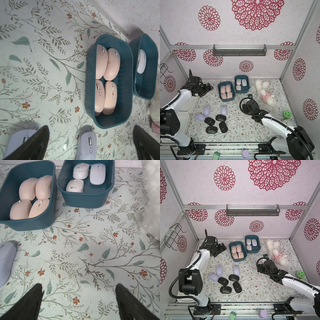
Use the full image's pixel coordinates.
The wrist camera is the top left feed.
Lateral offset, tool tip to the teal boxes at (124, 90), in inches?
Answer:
right by 4.6 in
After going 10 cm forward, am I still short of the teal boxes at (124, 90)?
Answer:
yes
